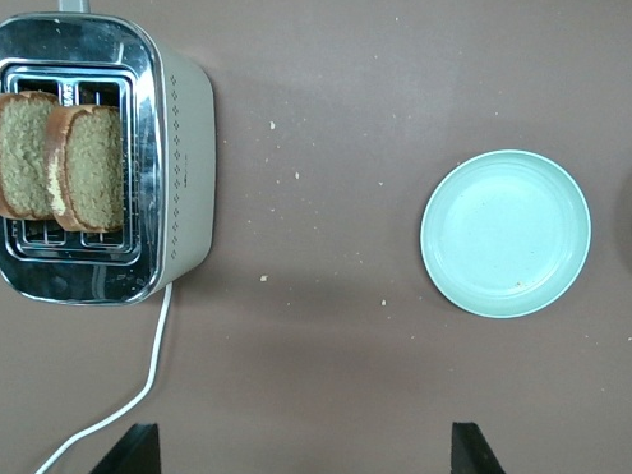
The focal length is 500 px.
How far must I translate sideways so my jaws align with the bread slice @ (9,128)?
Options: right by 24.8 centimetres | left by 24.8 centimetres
left by 24.8 centimetres

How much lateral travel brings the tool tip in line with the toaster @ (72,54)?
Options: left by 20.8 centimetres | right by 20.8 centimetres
left by 20.8 centimetres

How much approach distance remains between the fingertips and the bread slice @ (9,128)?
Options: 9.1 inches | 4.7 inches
9.1 inches

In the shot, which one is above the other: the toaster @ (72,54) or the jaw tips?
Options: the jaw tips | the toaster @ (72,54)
the toaster @ (72,54)

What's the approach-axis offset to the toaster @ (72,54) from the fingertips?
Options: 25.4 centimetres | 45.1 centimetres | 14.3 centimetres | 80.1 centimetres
25.4 centimetres

